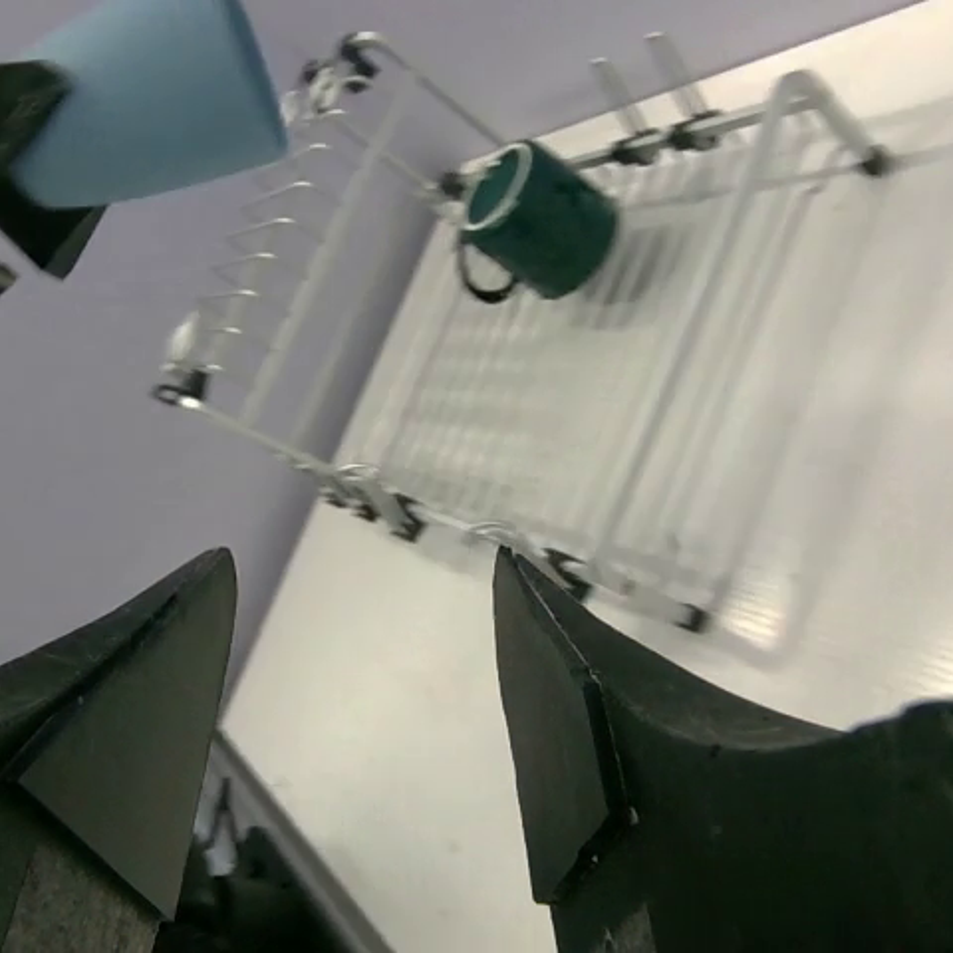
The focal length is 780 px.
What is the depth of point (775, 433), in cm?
45.0
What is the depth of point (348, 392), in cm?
91.9
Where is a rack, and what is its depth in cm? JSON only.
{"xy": [568, 431], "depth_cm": 59.1}
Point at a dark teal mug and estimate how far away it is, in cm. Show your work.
Pixel: (539, 219)
Opposite edges: (469, 187), (584, 281)
Size in pixels = sqrt((584 - 469)**2 + (281 - 187)**2) = 149 px
Physical size ~ 11.1 cm
Distance from the camera = focal length * physical size / size in pixels = 780 * 11.1 / 149 = 58.1 cm
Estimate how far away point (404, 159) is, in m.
0.829
